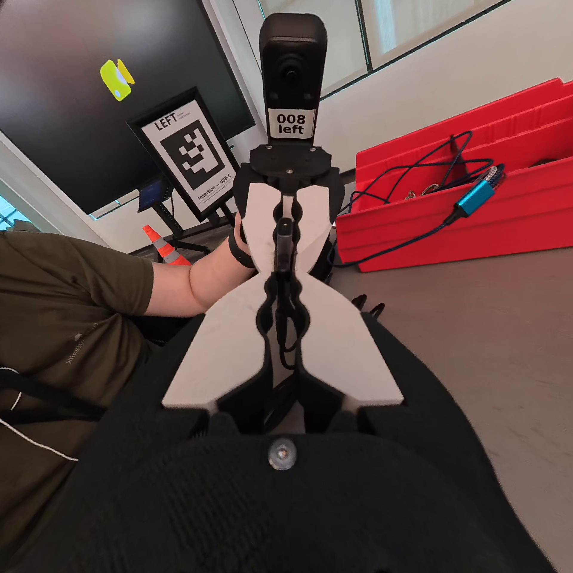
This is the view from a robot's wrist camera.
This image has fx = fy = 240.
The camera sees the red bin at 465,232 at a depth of 26 centimetres.
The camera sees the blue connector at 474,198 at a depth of 19 centimetres.
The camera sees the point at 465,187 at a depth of 22 centimetres.
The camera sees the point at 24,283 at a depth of 32 centimetres.
